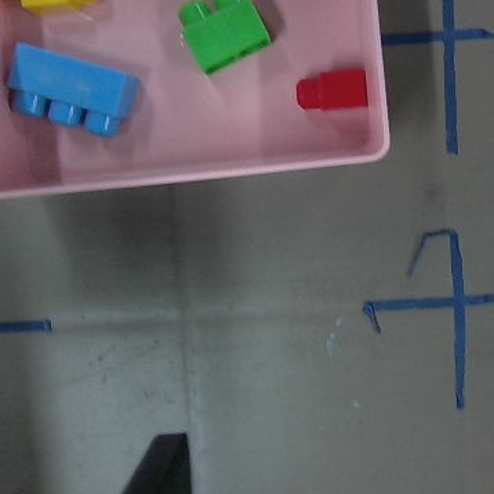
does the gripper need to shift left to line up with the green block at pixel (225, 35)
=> yes
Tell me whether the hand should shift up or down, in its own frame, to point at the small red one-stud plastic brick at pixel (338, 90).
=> up
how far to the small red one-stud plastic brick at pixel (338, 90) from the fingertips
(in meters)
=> 0.404 meters
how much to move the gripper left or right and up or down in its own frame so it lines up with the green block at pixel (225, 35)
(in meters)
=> left 0.103 meters, up 0.170 meters
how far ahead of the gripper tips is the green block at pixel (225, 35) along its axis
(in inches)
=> 15.0 inches
